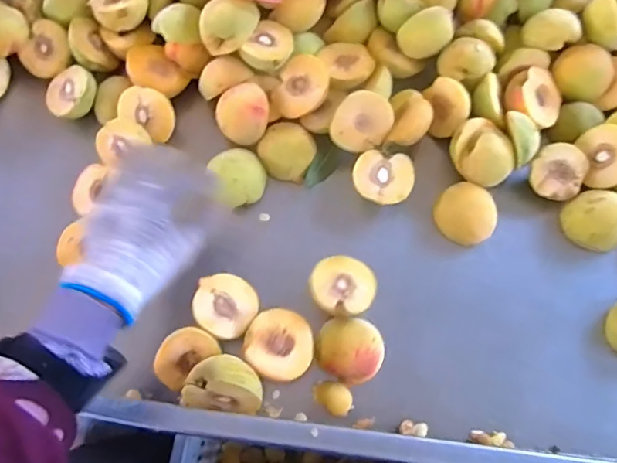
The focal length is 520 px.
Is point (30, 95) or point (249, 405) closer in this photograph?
point (249, 405)

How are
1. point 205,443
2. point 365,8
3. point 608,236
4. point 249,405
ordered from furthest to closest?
point 205,443, point 365,8, point 608,236, point 249,405

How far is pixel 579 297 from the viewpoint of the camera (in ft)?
1.735

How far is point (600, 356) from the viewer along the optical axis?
1.679 ft

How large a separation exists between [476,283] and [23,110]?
55.1 centimetres

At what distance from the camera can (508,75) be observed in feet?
1.911

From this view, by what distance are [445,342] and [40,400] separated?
0.369 meters

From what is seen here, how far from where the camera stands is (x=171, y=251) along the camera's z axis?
416 millimetres

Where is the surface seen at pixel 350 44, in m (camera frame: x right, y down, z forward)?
(0.048, -0.213, 0.602)

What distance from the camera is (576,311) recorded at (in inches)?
20.64

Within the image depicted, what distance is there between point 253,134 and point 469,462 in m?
0.382

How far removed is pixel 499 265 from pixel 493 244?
0.077 ft

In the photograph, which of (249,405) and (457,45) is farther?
(457,45)

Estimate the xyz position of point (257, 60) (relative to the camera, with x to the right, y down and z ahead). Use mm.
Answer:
(-55, -182, 562)

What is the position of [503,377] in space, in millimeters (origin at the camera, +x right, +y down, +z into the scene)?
(193, 145, 504)

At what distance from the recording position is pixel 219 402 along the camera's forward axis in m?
0.463

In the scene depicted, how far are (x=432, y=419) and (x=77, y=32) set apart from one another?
573 millimetres

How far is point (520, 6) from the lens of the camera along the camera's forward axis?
23.45 inches

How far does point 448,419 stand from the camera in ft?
1.606

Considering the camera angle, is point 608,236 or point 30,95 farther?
point 30,95

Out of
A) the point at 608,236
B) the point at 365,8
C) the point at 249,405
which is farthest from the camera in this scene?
the point at 365,8

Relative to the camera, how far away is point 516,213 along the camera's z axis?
22.22 inches

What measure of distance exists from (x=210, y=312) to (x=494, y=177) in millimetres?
330
